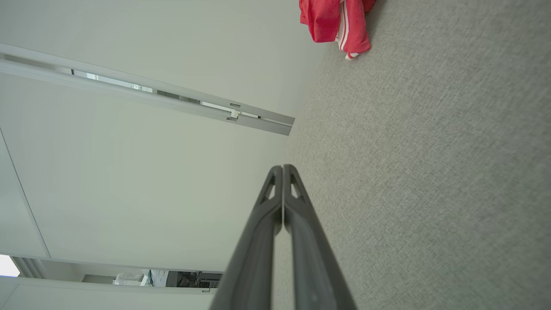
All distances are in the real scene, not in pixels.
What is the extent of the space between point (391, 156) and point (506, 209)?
8.1 cm

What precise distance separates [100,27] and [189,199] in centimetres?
67.3

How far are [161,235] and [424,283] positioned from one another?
1.152m

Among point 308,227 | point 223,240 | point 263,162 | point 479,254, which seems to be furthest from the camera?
point 223,240

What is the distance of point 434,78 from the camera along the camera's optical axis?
0.155 m

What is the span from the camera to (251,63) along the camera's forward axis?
0.673 meters

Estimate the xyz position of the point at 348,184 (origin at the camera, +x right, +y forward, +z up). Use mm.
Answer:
(77, 222, -33)

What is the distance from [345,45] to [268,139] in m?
0.582

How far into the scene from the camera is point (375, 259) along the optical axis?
175 millimetres

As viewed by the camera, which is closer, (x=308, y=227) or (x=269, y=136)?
(x=308, y=227)

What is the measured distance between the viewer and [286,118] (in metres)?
0.786

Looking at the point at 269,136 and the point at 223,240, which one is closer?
the point at 269,136

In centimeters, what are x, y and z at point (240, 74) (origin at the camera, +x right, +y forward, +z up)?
(-11.1, 68.7, 25.6)

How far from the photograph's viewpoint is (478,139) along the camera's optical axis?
122 mm

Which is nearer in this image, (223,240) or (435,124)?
(435,124)

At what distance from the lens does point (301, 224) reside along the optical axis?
0.229 feet

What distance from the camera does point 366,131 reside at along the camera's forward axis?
0.698 feet

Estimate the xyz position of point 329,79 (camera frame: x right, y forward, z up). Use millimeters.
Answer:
(82, 319, 111)

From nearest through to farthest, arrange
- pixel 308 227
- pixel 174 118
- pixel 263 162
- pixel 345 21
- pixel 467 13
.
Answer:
pixel 308 227
pixel 467 13
pixel 345 21
pixel 174 118
pixel 263 162

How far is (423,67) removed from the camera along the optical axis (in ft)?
0.540

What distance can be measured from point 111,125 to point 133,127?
7.4cm

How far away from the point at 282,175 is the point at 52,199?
114.5 cm

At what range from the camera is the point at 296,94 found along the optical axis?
2.433 ft
